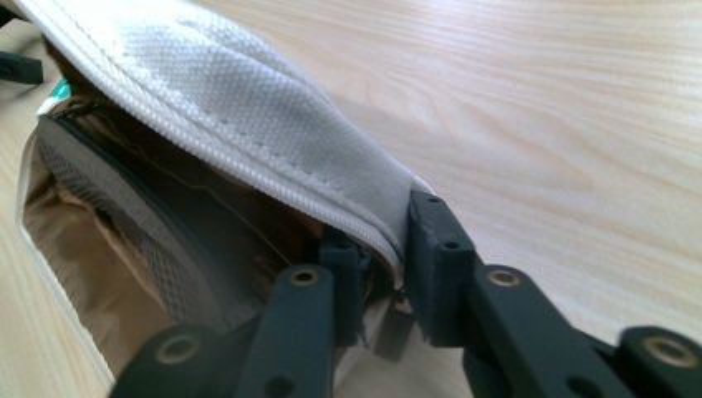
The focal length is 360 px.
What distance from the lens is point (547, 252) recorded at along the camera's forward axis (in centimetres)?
13.3

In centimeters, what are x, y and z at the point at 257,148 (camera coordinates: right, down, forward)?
(-1.9, -1.0, 7.4)

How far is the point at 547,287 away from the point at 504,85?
101mm

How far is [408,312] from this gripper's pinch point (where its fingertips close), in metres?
0.036

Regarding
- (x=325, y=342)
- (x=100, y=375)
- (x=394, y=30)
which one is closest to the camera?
(x=325, y=342)

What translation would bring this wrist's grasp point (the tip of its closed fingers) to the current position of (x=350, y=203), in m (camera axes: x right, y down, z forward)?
(-0.009, -0.006, -0.030)

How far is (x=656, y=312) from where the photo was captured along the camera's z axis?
0.115 metres

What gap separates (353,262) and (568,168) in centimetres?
11.7

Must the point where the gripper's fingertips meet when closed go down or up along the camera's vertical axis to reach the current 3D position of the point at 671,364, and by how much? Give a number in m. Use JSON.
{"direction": "down", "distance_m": 0.017}

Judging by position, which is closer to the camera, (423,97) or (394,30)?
(423,97)

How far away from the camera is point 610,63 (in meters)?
0.167

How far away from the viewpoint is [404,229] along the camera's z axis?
0.093m

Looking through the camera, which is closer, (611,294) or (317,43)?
(611,294)

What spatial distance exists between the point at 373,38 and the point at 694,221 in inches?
7.00

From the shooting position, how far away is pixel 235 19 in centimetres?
28.0

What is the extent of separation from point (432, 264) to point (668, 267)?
101 millimetres

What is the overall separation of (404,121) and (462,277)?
12.0 centimetres

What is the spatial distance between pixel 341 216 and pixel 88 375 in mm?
145

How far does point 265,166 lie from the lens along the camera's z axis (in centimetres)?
7.4

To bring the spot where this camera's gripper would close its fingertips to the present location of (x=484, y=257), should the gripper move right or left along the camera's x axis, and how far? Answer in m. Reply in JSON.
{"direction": "right", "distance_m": 0.043}

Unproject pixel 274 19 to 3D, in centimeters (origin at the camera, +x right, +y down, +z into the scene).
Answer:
(-5.6, -13.1, 26.3)

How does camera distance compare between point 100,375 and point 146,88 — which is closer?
point 146,88

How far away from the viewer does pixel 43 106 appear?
0.948 feet

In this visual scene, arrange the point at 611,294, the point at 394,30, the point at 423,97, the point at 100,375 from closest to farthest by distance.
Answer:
1. the point at 611,294
2. the point at 100,375
3. the point at 423,97
4. the point at 394,30

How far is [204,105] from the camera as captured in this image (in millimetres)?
71

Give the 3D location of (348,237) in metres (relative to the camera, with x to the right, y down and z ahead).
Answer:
(0.000, 0.009, 0.083)

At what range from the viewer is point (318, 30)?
9.48 inches
